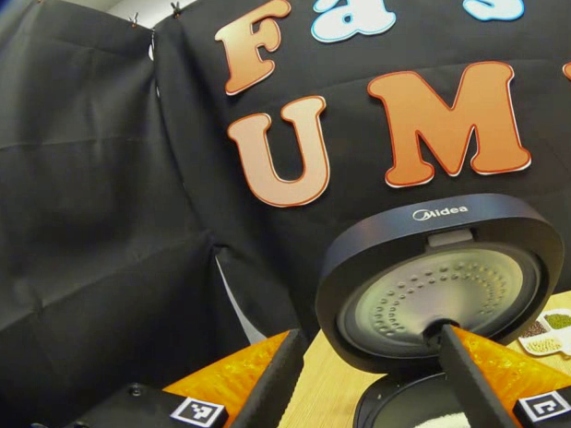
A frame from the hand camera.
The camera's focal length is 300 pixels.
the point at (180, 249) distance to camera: 35.6 in
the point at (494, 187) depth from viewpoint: 22.0 in
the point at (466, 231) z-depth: 6.6 in
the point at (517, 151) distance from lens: 20.0 in
